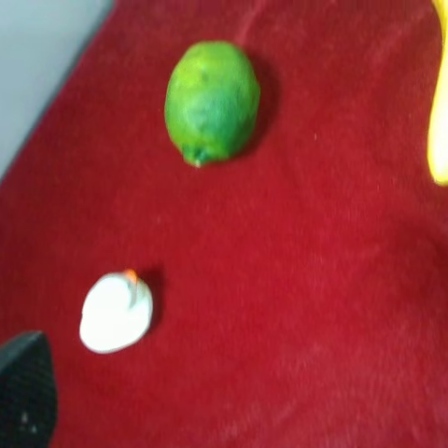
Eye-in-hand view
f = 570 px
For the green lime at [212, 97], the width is 6 centimetres.
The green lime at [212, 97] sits 36 centimetres from the camera.
